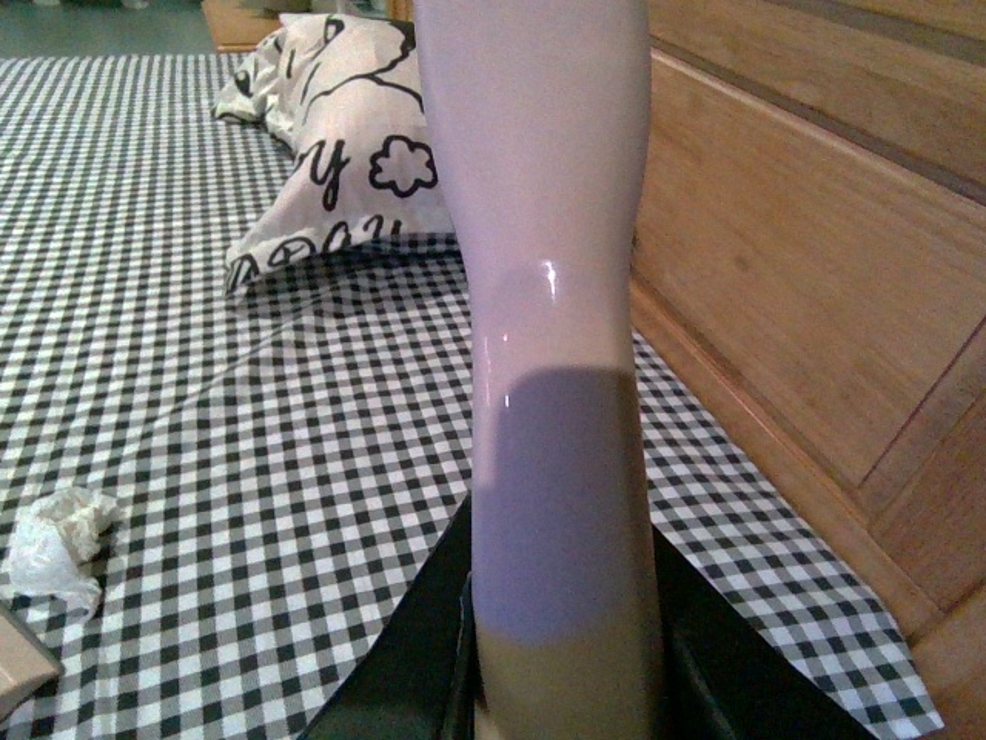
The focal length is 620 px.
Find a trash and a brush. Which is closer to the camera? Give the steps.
Trash: at (60, 549), depth: about 36.2 cm
Brush: at (547, 309), depth: about 8.0 cm
Compare the depths: 8.0 < 36.2
Answer: brush
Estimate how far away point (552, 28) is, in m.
0.091
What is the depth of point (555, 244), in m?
0.083
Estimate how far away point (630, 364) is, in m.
0.082
